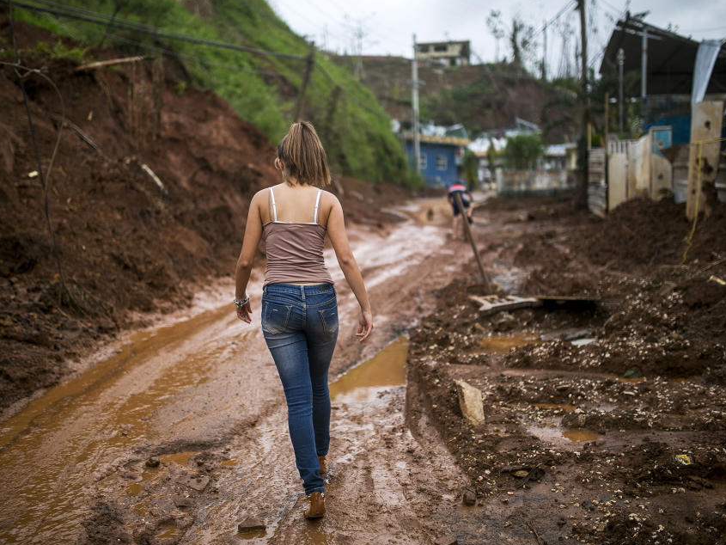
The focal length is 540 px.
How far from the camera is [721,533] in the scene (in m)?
2.45

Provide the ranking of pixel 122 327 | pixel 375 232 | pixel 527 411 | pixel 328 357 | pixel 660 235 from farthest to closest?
pixel 375 232, pixel 660 235, pixel 122 327, pixel 527 411, pixel 328 357

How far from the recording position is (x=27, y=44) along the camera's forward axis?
33.2ft

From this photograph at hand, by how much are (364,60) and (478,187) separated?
29.5m

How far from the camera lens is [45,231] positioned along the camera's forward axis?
22.3 feet

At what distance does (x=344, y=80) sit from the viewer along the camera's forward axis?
35.2 meters

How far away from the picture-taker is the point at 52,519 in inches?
108

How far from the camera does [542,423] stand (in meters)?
3.84

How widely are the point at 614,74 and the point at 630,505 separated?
92.8ft

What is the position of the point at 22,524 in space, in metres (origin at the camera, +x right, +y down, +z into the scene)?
(-1.73, 1.28, 2.71)

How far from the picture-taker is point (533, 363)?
16.8 feet

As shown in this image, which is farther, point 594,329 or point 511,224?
point 511,224

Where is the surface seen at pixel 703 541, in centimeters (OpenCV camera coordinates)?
(146, 116, 239)

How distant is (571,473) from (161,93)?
1170cm

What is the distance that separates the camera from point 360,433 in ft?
13.0

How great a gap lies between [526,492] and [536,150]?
3115 cm

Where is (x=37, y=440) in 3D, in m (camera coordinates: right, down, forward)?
(-2.23, 1.15, 3.66)

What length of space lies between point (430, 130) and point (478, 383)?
44237 mm

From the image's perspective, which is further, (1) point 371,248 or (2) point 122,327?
(1) point 371,248

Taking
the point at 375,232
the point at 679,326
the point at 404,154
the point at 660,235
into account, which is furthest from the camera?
the point at 404,154

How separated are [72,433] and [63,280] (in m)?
2.68

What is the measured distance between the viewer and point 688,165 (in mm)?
9406

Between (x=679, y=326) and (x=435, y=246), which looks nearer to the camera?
(x=679, y=326)
